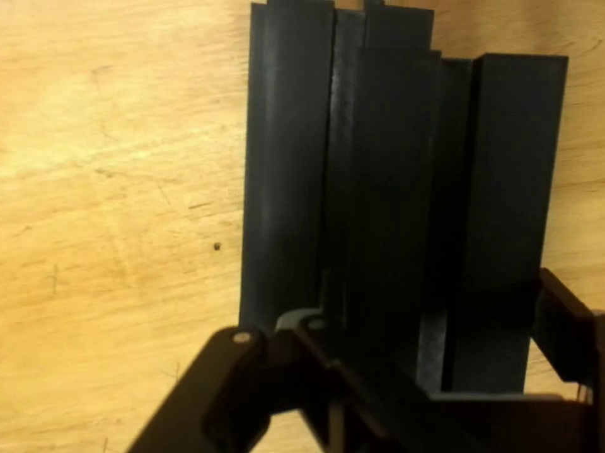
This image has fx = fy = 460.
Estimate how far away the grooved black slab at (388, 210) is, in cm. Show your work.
Actual size ≈ 2.3 cm
Edge pixels: (352, 208), (428, 214)
Size in pixels = √((428 - 352)² + (214 - 208)²) = 76 px
Depth = focal length × actual size / size in pixels = 460 × 2.3 / 76 = 13.9 cm
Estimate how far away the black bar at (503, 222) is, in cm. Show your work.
Actual size ≈ 2.6 cm
Edge pixels: (467, 218), (544, 228)
Size in pixels = √((544 - 467)² + (228 - 218)²) = 78 px
Depth = focal length × actual size / size in pixels = 460 × 2.6 / 78 = 15.3 cm
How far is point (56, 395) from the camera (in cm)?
26.9
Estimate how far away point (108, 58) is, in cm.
22.9
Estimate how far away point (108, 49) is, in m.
0.228
